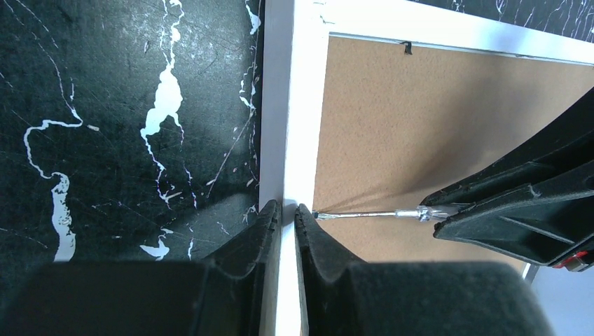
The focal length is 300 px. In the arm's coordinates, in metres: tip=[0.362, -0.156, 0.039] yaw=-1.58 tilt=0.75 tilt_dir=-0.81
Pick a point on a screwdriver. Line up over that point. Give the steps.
Screwdriver: at (426, 213)
Going straight down, the gripper lands at: (264, 190)
Offset right in the image ≈ 0.083 m
Offset up in the image ≈ -0.018 m
Image right, in the arm's axes = (cos(yaw), sin(yaw)) = (cos(-1.58), sin(-1.58)) = (-0.009, -1.000)
Image up, in the arm's axes = (-sin(yaw), cos(yaw)) = (1.000, -0.009)
Move = offset right * image right + offset up * image up = 0.083 * (-0.009, -1.000) + (-0.018) * (1.000, -0.009) = (-0.019, -0.083) m
Goal = tip + move = (0.362, -0.156) + (-0.019, -0.083) = (0.343, -0.239) m
Distance to move = sqrt((-0.019)^2 + (-0.083)^2) = 0.085 m
Lined up to begin with (within 0.02 m)? 0.085 >= 0.02, so no
